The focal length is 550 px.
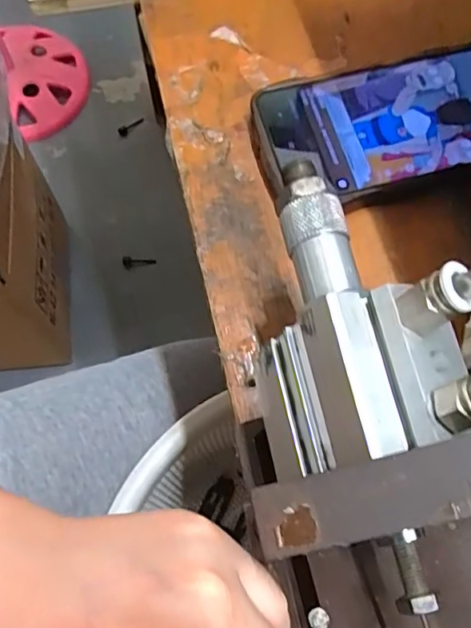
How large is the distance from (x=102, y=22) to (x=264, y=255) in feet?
4.074

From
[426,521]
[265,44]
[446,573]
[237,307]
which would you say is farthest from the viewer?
[265,44]

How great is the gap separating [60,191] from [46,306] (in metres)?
0.359

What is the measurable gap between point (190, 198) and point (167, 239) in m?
0.808

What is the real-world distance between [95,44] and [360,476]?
1.429m

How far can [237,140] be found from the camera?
0.309m

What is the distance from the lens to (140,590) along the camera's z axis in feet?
0.408

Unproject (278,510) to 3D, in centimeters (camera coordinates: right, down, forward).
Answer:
(1.2, 5.3, 14.1)

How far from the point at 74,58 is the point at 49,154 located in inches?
8.60

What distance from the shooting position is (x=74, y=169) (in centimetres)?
117.9

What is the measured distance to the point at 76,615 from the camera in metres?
0.121

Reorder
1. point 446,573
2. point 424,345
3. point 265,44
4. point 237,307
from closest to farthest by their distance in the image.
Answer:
point 424,345 < point 446,573 < point 237,307 < point 265,44

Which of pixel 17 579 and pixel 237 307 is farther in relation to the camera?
pixel 237 307

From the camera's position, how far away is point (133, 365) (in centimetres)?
48.1

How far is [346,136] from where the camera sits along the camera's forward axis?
0.969 feet

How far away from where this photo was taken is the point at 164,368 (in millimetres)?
478

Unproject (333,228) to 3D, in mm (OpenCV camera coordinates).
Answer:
(36, -29, 200)

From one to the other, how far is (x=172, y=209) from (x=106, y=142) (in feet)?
0.738

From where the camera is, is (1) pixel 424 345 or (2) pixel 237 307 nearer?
(1) pixel 424 345

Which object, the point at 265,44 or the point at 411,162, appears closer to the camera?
the point at 411,162

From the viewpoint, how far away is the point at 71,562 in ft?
0.435

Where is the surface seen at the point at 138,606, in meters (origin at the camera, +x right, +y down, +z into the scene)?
(-0.023, 0.069, 0.121)

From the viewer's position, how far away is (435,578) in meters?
0.184
